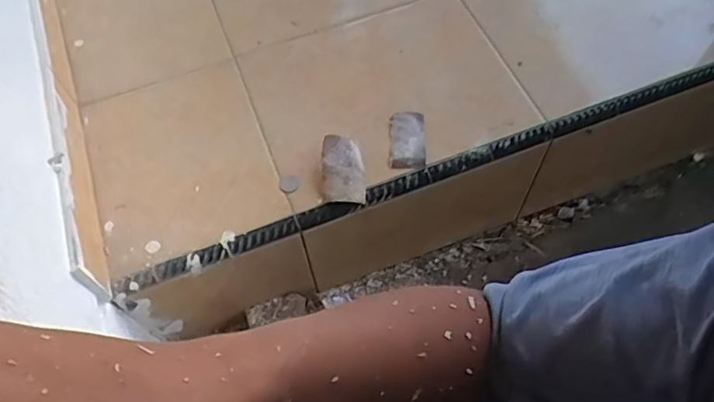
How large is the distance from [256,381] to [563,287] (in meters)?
0.196

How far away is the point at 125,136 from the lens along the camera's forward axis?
846 mm

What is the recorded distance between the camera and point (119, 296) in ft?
2.452

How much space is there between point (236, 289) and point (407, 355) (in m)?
0.619

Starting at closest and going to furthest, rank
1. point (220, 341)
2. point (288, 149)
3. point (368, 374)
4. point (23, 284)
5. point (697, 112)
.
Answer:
point (220, 341)
point (368, 374)
point (23, 284)
point (288, 149)
point (697, 112)

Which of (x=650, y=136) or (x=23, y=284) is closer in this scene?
(x=23, y=284)

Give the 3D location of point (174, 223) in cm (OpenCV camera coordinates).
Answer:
(-25.3, 3.2, 78.9)

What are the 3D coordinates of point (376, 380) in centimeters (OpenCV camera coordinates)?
(0.9, 8.8, 27.8)

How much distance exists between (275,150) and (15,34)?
0.366 metres

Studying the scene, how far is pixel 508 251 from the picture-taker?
1.038 m

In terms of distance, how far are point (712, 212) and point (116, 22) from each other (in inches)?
44.75

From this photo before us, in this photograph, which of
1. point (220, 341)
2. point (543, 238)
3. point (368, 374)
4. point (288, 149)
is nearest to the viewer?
point (220, 341)

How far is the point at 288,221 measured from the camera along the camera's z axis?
778 mm

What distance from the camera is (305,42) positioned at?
0.910 m

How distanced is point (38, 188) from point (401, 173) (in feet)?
1.510

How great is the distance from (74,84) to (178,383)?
0.838 metres

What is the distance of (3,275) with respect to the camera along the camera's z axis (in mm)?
502

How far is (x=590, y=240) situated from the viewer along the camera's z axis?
1.066 meters

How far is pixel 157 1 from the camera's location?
3.212 ft

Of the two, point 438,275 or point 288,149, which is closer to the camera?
point 288,149

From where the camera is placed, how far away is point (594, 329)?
11.68 inches

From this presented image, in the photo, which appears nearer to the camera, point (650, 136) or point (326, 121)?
point (326, 121)

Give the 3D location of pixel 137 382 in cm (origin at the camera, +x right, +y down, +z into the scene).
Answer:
(-7.0, 5.8, 18.3)
